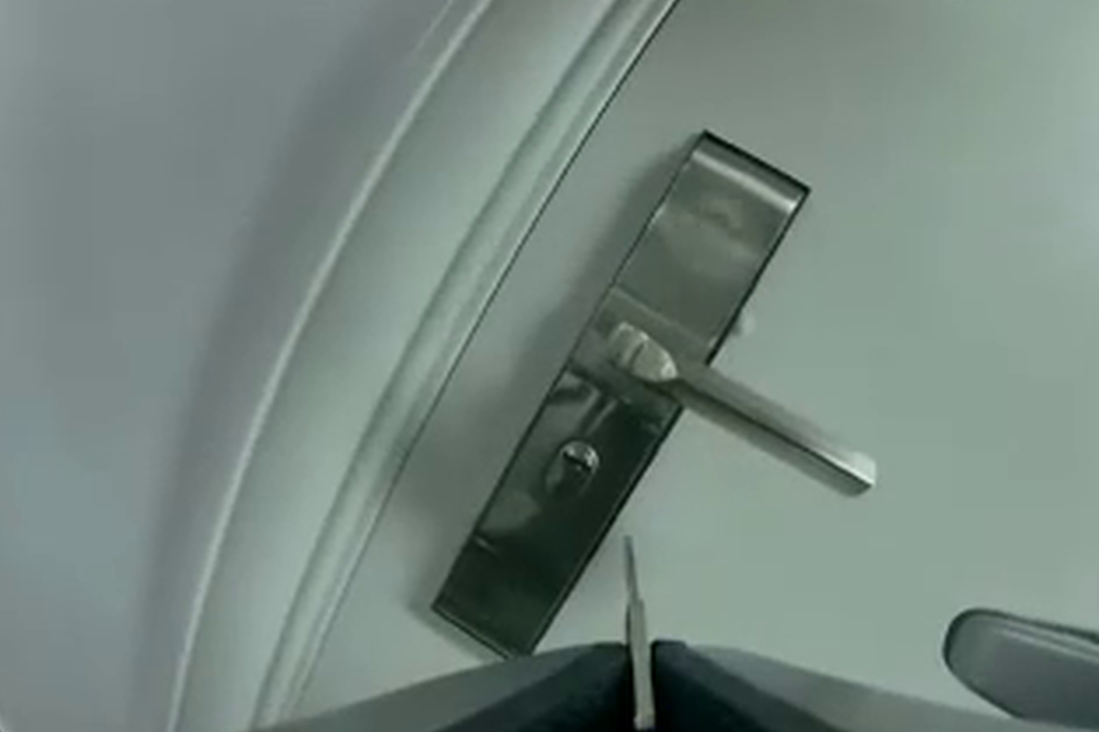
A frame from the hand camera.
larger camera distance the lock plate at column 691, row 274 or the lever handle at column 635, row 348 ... the lock plate
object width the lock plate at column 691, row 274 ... 7 cm
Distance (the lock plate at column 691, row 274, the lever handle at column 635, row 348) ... 7 cm
